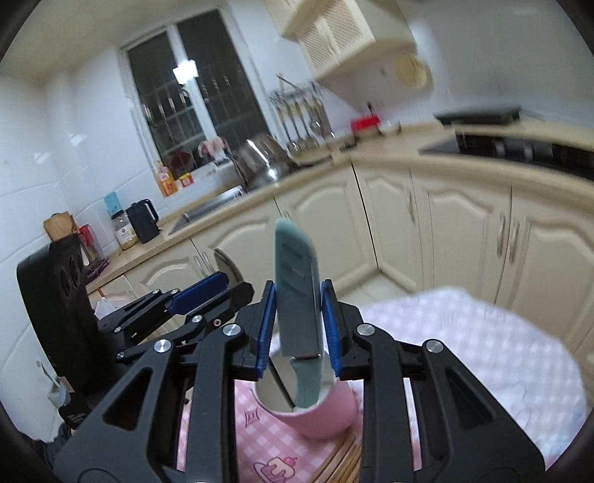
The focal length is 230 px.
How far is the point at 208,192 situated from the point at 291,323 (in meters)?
1.53

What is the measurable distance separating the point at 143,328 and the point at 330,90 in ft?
6.00

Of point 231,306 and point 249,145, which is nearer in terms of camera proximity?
point 231,306

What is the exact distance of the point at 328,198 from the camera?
3.721ft

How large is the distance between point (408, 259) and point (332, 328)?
3.528 feet

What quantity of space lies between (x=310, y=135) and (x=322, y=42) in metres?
0.70

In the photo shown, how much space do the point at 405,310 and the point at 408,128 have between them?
137.2 cm

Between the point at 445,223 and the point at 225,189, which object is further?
the point at 225,189

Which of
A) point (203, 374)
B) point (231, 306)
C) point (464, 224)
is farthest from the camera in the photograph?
point (464, 224)

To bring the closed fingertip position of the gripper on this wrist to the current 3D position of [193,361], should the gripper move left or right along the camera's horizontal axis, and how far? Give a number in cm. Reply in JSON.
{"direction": "left", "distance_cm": 3.8}

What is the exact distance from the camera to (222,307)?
0.14 metres

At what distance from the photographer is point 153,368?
53 millimetres

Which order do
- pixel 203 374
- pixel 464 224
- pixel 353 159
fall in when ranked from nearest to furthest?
pixel 203 374 → pixel 464 224 → pixel 353 159

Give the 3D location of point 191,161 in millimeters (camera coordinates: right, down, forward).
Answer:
(-771, -481, 1461)

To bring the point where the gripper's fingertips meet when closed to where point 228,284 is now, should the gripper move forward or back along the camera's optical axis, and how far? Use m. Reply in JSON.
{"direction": "forward", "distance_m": 0.060}

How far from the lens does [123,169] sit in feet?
3.91

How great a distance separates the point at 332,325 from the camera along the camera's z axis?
8.4 centimetres

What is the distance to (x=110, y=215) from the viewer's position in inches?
45.47

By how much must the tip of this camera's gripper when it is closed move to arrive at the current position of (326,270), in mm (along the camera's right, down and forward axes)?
(151, 195, 1122)

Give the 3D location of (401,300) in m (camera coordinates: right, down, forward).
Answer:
(0.161, 0.112, 0.325)

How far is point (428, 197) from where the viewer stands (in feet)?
2.38

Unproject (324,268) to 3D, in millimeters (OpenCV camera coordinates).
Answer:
(140, 214, 1241)

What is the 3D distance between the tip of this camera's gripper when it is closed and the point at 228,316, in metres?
0.05

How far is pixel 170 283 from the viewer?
98.3 centimetres

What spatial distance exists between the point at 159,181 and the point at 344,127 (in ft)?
4.66

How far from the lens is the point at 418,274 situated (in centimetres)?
97.5

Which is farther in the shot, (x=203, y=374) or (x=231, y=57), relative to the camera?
(x=231, y=57)
